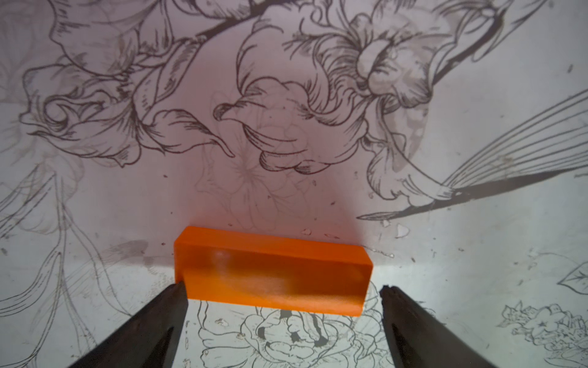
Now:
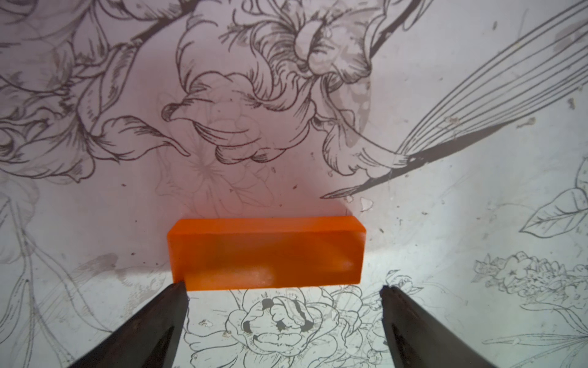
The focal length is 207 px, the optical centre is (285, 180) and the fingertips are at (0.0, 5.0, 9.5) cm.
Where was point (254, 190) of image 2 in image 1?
[291, 200]
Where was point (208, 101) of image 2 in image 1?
[261, 106]
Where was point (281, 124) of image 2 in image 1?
[330, 139]
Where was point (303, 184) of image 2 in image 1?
[342, 201]
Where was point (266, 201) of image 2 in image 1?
[301, 213]
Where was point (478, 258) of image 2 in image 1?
[508, 303]
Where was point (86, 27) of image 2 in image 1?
[154, 17]
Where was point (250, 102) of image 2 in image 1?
[302, 112]
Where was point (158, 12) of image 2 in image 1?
[226, 11]
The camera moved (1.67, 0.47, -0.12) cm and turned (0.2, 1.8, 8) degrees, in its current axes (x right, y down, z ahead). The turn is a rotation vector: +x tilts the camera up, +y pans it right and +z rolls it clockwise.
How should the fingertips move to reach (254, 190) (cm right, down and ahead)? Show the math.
In image 1: (291, 200)
Lens distortion: small
Corrected for the turn = (291, 200) rotated by (-0.2, -1.8, -8) degrees = (287, 200)
Disparity in x = 287 - 254 = 33 px
Pixels from centre = 287 - 285 = 2 px
Depth = (focal length * move right - pixels from centre * move ahead) / disparity = (207 * 1.67 - 2 * (-0.12)) / 33 = (345.69 - (-0.24)) / 33 = 345.93 / 33 = 10.5 cm
Right of the camera = (x - centre x) * depth / focal length = (254 - 285) * 10.5 / 207 = -1.6 cm
Down from the camera = (y - centre y) * depth / focal length = (190 - 180) * 10.5 / 207 = 0.5 cm
Offset = (right, down, depth) - fingertips = (-1.6, 0.5, 10.5) - (0.0, 5.0, 9.5) = (-1.6, -4.5, 1.0) cm
Between the fingers? no
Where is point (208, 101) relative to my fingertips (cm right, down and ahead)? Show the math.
In image 1: (261, 106)
Lens distortion: small
Corrected for the turn = (261, 106) rotated by (-0.2, -1.8, -8) degrees = (244, 111)
Disparity in x = 244 - 208 = 36 px
Pixels from centre = 244 - 285 = -41 px
Depth = (focal length * move right - pixels from centre * move ahead) / disparity = (207 * 1.67 - (-41) * (-0.12)) / 36 = (345.69 - 4.92) / 36 = 340.77 / 36 = 9.5 cm
Right of the camera ~ -3.5 cm
Down from the camera ~ -3.4 cm
Offset = (right, down, depth) - fingertips = (-3.5, -3.4, 9.5) - (0.0, 5.0, 9.5) = (-3.5, -8.4, 0.0) cm
Between the fingers? no
